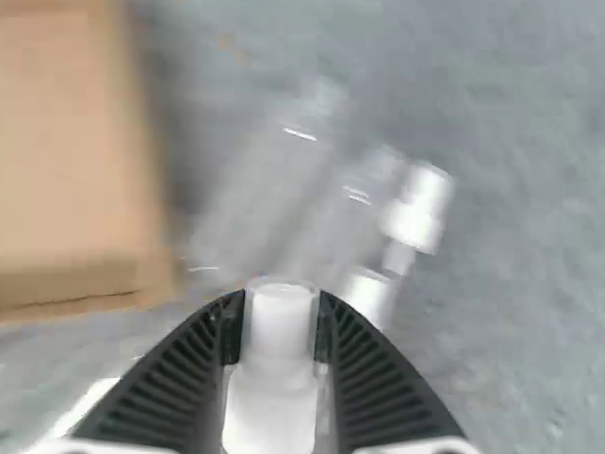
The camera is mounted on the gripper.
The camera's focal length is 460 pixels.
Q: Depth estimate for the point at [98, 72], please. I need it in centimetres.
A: From the lens, the point at [98, 72] is about 25.0 centimetres away.
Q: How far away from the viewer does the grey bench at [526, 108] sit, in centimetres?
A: The estimated depth of the grey bench at [526, 108] from the camera is 25.2 centimetres.
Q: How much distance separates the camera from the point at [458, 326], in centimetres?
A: The point at [458, 326] has a depth from the camera of 25.4 centimetres.
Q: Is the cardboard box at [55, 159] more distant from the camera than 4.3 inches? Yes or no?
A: Yes
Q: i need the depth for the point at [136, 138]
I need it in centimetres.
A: Along the camera's viewing axis, the point at [136, 138] is 24.6 centimetres out.
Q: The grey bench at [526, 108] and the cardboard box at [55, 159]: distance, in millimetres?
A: distance from the grey bench at [526, 108] to the cardboard box at [55, 159] is roughly 255 millimetres
